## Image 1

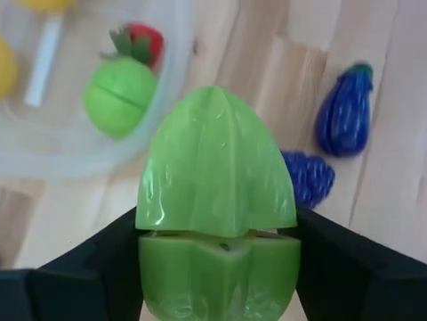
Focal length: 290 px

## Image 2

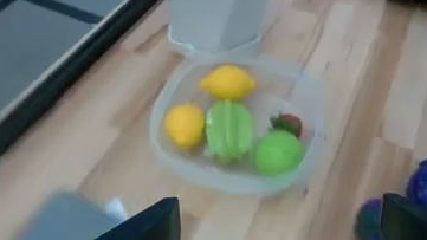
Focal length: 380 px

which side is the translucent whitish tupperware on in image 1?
Left
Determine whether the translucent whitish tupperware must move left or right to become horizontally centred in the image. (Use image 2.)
Left
